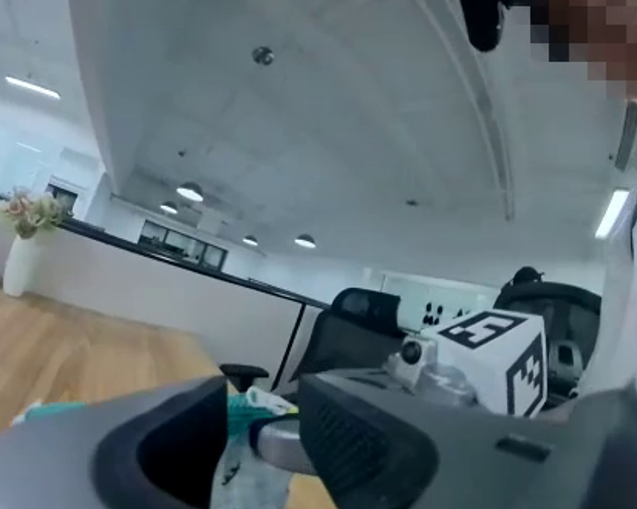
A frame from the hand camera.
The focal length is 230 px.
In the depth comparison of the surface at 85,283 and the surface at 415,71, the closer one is the surface at 85,283.
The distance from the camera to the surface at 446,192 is 430 centimetres.
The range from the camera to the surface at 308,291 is 651 centimetres.
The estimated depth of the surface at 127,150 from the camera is 304 centimetres.
